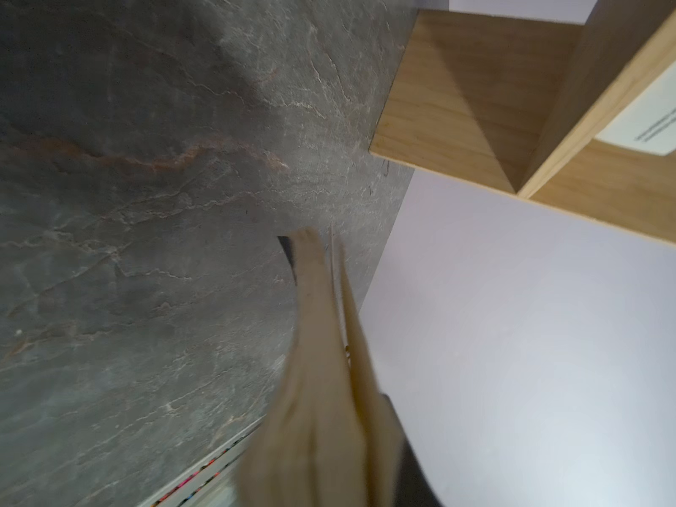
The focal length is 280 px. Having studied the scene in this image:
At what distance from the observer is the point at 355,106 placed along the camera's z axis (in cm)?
33.3

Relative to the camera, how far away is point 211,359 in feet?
0.866

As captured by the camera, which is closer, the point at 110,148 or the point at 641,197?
the point at 110,148

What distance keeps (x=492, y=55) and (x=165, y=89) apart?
0.385 meters

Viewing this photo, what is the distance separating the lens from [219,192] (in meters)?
0.204

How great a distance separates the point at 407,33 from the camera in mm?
389

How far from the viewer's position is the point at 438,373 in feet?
2.443

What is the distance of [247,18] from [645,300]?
884mm

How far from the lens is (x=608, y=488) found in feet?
2.011

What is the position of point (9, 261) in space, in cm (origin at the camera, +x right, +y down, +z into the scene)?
(-13.7, 0.3, 12.1)

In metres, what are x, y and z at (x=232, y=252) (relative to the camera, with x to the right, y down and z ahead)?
(-0.087, -0.001, 0.239)

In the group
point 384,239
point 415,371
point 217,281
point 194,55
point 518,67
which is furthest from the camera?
point 415,371

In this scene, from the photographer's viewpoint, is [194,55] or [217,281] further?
[217,281]

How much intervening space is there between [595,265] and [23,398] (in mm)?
904

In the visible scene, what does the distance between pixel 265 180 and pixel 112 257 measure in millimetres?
120

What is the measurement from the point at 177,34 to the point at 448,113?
1.072ft

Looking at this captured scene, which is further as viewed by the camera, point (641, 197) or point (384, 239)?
point (384, 239)

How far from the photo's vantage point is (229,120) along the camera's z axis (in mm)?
190

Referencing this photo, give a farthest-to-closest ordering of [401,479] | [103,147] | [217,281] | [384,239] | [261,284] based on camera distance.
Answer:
[384,239]
[261,284]
[217,281]
[103,147]
[401,479]

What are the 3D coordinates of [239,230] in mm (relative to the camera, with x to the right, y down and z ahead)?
(-80, -18, 236)

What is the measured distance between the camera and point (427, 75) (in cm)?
38.5

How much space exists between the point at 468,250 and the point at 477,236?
0.129 ft

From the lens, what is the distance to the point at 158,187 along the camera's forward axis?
16.5 cm
